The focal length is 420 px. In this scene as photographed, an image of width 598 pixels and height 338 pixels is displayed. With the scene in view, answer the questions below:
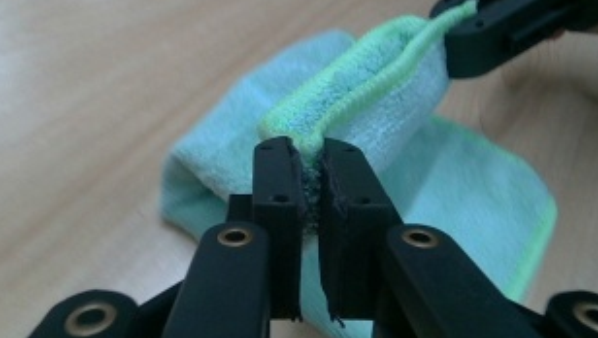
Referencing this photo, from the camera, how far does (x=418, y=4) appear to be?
0.973 feet

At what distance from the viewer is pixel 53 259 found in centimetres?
14.8

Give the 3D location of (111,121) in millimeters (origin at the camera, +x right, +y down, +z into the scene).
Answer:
(-87, -22, 192)

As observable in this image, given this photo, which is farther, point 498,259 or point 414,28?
point 498,259

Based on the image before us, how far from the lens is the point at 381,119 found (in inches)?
5.20

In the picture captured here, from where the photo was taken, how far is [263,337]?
2.20 inches

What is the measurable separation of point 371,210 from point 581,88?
0.249m

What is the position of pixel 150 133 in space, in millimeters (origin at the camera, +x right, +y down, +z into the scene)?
(-69, -17, 191)

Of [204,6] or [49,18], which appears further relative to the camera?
[204,6]

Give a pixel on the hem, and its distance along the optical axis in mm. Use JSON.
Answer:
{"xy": [381, 82], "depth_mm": 133}

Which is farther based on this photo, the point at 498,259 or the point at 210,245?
the point at 498,259

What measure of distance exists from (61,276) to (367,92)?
4.85 inches

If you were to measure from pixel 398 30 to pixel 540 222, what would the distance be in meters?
0.112

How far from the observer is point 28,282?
0.141 meters

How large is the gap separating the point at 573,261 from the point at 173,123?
0.616 ft

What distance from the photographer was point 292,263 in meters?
0.082

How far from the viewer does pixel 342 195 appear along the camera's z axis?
0.273 feet

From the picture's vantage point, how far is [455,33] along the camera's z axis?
0.153 m
